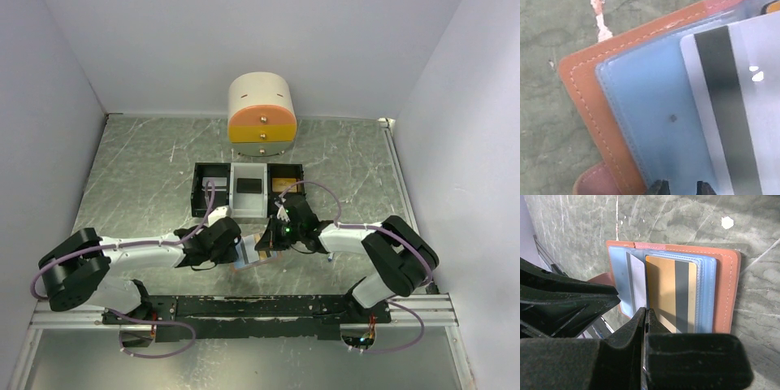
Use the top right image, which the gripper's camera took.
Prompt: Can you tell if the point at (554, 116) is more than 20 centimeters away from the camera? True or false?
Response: False

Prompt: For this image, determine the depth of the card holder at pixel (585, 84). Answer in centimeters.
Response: About 13.9 centimeters

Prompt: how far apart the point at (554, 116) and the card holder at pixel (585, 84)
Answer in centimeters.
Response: About 1.7 centimeters

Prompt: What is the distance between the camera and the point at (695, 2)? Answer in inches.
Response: About 5.7 inches

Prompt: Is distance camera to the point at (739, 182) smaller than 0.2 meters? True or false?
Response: True

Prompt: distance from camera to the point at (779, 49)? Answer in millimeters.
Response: About 137 millimeters

